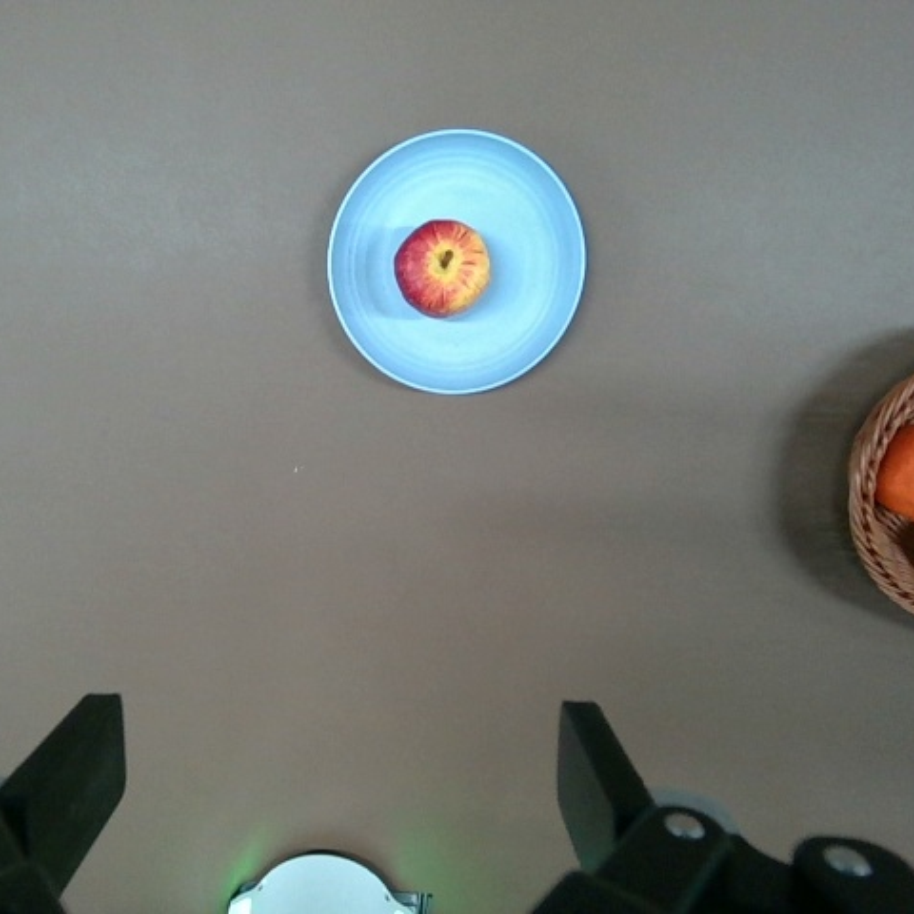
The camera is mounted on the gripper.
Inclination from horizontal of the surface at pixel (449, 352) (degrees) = 15
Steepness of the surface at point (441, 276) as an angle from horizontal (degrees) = 3
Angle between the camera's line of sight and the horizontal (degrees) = 77
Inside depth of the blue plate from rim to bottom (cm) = 1.9
